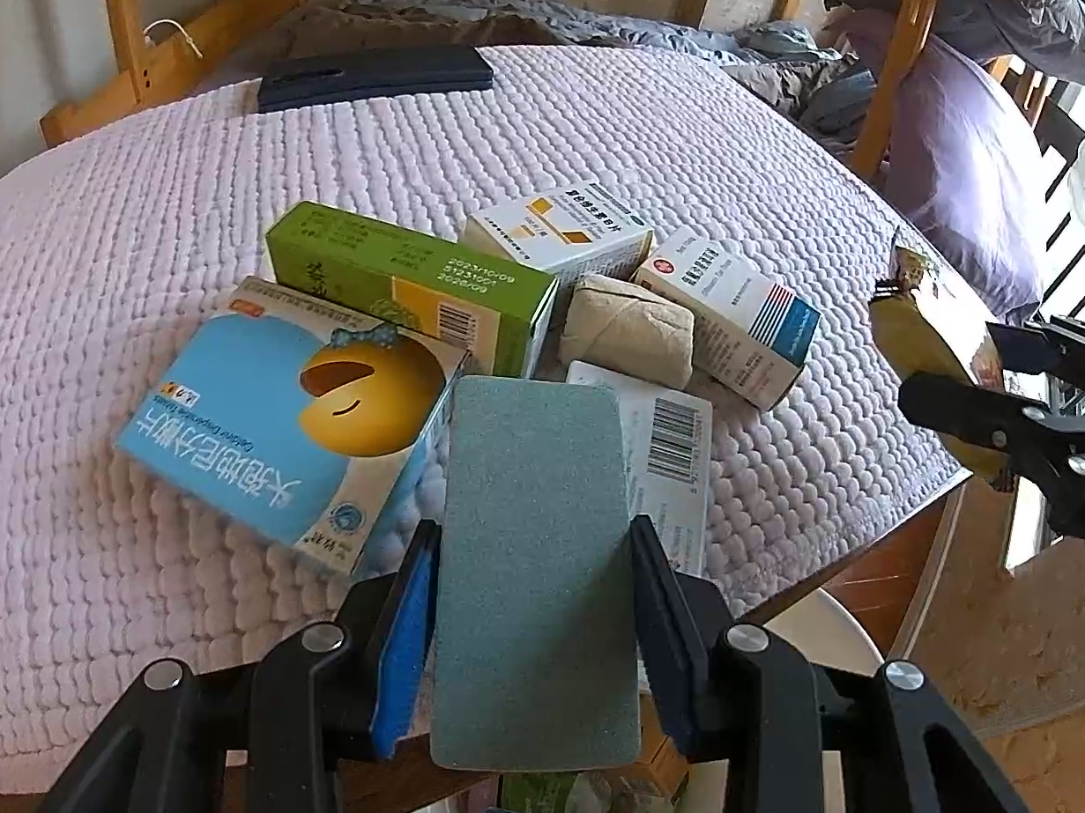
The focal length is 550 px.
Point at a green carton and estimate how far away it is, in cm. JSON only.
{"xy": [488, 305], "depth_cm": 15.2}
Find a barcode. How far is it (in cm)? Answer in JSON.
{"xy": [674, 424], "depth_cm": 17.8}
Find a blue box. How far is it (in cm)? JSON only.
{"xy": [297, 412], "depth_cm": 14.3}
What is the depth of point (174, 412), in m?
0.136
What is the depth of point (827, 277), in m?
0.303
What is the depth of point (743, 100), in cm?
45.3
